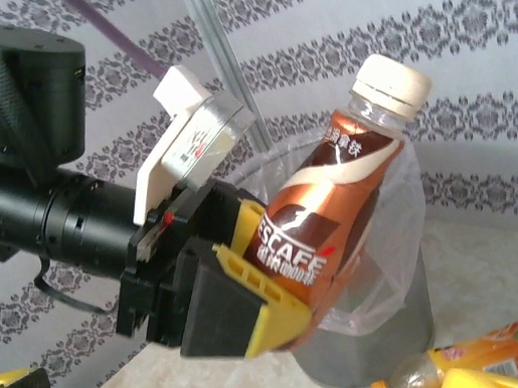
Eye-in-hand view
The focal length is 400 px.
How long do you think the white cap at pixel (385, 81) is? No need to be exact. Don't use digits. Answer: Three centimetres.
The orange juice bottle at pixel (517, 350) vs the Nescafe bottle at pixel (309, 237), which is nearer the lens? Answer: The Nescafe bottle.
